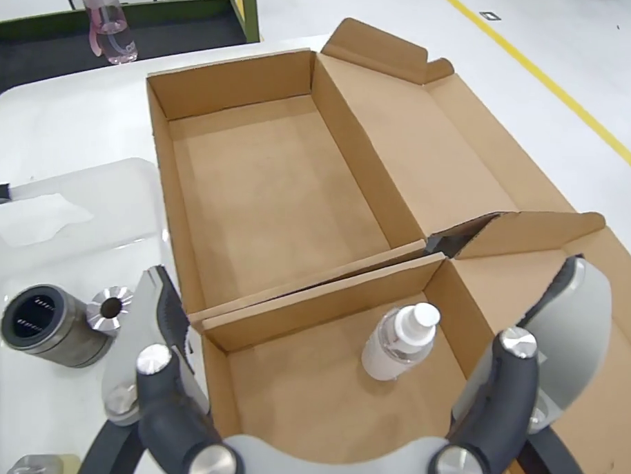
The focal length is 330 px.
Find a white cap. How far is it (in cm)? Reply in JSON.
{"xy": [415, 323], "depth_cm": 19.9}
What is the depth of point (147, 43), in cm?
83.8
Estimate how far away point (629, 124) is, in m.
1.668
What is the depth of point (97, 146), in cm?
41.5
